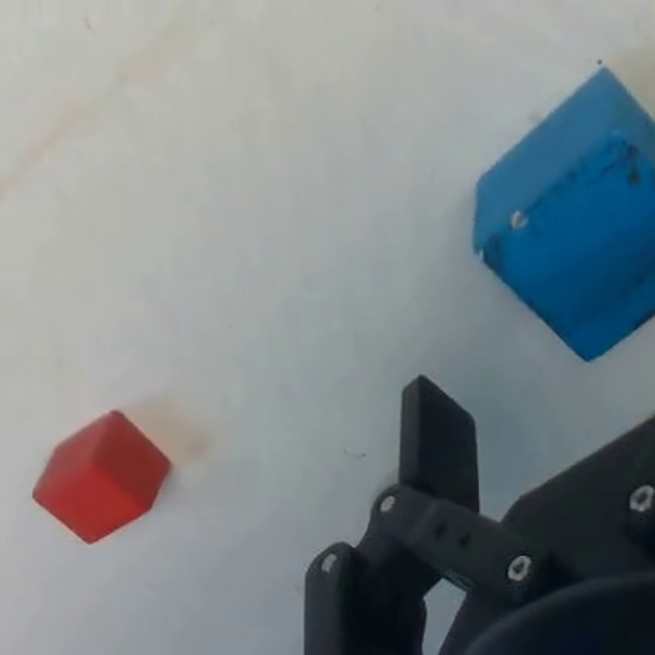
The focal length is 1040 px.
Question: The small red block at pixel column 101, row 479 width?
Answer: 4.1 cm

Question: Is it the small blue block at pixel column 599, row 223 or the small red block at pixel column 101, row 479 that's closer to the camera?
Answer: the small blue block

